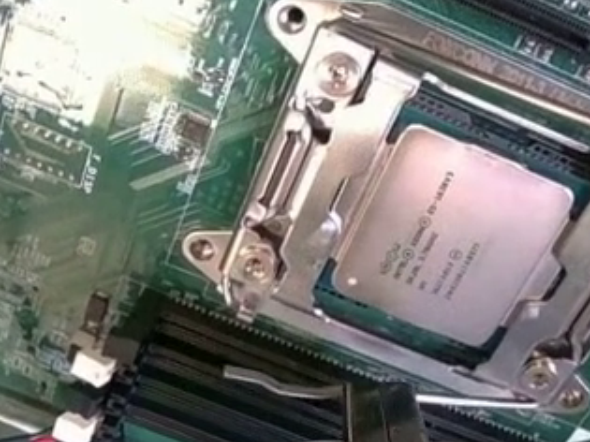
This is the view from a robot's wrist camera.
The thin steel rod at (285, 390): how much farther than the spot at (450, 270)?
Around 2.3 cm, I think.
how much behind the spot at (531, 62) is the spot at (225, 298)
The gap is 3.0 cm.
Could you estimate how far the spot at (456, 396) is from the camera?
Looks like 17.4 cm.
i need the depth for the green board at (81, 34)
The camera is 15.0 cm from the green board at (81, 34).
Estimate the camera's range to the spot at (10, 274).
17.8 cm.
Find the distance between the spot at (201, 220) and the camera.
Roughly 16.5 cm from the viewpoint.
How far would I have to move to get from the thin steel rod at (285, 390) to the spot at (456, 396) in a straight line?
I'd say 4.0 cm.
